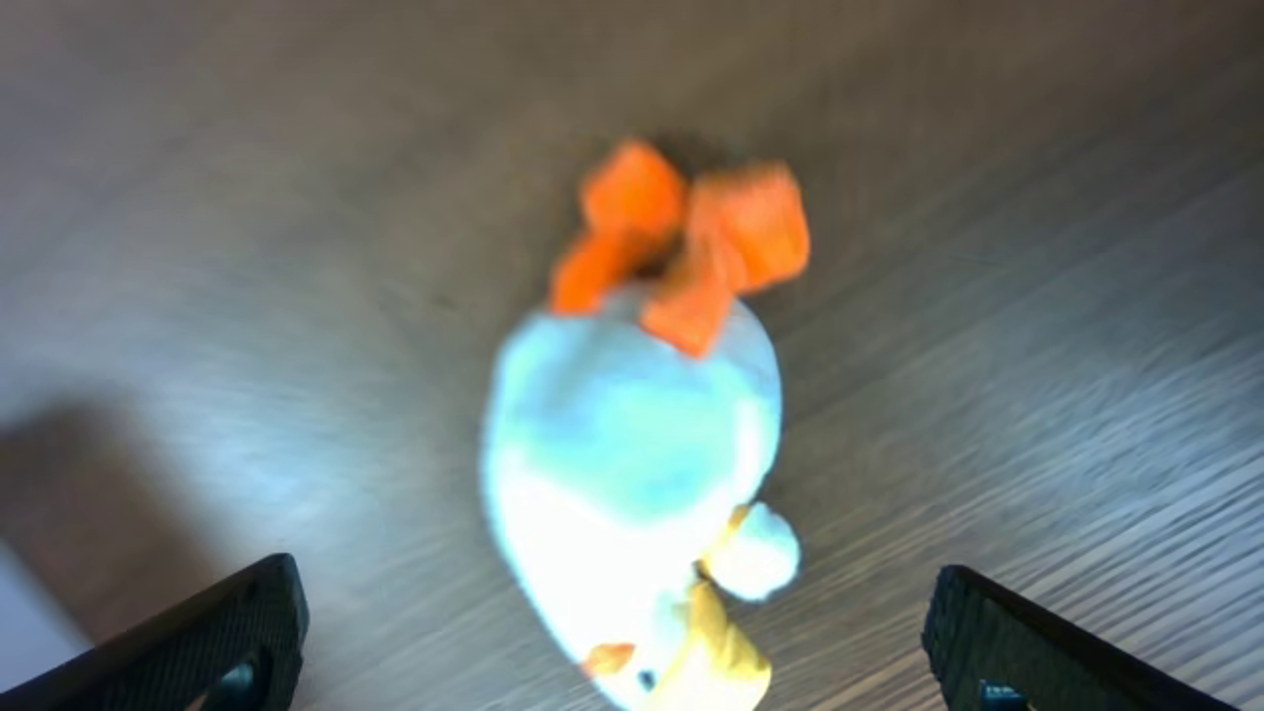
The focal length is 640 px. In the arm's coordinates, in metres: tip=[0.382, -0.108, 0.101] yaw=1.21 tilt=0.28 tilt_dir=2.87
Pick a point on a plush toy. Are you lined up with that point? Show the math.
Plush toy: at (634, 407)
Going straight down, the gripper lands at: (633, 457)
Offset right in the picture ≈ 0.000 m
Offset up in the picture ≈ 0.012 m
Picture right, in the arm's axes = (cos(yaw), sin(yaw)) = (cos(1.21), sin(1.21)) = (0.353, 0.936)
Picture up, in the arm's axes = (-sin(yaw), cos(yaw)) = (-0.936, 0.353)
Move = offset right * picture right + offset up * picture up = 0.000 * (0.353, 0.936) + 0.012 * (-0.936, 0.353) = (-0.011, 0.004) m
Goal = tip + move = (0.382, -0.108) + (-0.011, 0.004) = (0.371, -0.104) m
Length of the move = sqrt((-0.011)^2 + 0.004^2) = 0.012 m
Lined up (within 0.02 m)? 0.012 < 0.02, so yes
